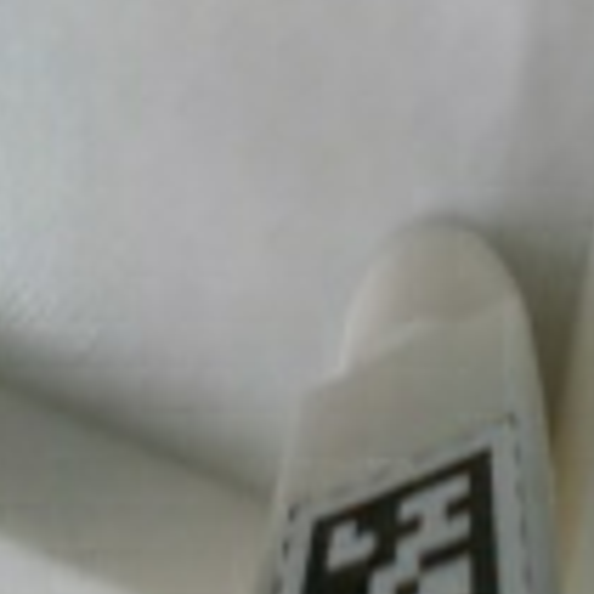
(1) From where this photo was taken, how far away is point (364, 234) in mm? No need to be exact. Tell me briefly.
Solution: Looks like 142mm.
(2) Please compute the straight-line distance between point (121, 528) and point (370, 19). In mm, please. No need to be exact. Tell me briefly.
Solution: About 57mm, straight-line.
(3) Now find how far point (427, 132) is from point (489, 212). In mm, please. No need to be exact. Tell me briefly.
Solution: About 12mm.
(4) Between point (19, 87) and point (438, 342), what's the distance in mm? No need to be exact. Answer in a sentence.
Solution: They're about 71mm apart.
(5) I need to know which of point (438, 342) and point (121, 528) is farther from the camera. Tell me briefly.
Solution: Point (121, 528), by depth.
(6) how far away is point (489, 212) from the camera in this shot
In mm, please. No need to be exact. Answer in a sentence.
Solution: I'd say 138mm.
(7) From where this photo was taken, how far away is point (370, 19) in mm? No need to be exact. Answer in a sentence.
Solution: The camera is 136mm from point (370, 19).
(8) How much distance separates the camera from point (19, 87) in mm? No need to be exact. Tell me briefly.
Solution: 147mm or so.
